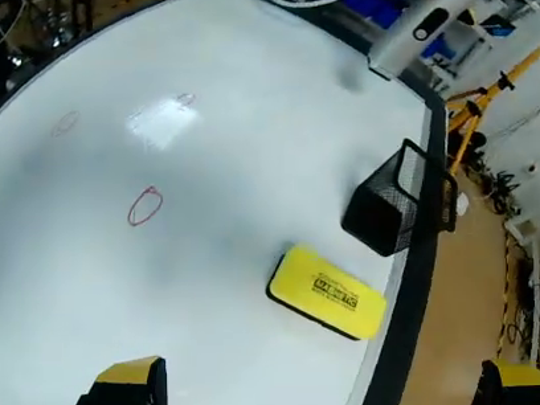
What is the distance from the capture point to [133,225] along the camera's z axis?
235 millimetres

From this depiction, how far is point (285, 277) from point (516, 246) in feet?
8.642

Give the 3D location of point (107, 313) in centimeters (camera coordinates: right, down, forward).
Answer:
(-14.1, 8.4, 19.3)

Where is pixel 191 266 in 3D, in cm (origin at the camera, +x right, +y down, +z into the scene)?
(-7.0, 5.3, 23.3)

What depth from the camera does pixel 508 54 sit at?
130.2cm

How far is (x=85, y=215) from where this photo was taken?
0.738ft

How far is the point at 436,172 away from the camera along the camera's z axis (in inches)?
9.97

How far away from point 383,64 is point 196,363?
398 millimetres

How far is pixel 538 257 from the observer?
1.554 meters

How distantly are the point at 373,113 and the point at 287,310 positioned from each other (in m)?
0.347

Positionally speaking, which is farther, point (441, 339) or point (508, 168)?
point (508, 168)

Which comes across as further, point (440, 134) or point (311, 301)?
point (440, 134)

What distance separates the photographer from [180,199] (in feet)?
0.855

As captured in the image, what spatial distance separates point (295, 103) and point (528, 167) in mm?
2722

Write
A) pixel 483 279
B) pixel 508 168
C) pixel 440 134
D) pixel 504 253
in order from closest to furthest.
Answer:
pixel 440 134
pixel 483 279
pixel 504 253
pixel 508 168

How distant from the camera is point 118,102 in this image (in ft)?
0.964

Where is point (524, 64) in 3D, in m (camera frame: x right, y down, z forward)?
(1.370, -0.902, 0.952)

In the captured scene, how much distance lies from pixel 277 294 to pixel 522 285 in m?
2.519

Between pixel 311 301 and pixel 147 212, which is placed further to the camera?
pixel 147 212

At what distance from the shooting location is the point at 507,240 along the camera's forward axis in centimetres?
170.5

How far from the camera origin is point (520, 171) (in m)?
1.842

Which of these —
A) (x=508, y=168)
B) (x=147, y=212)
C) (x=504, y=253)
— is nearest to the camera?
(x=147, y=212)

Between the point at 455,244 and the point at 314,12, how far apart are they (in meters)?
1.580
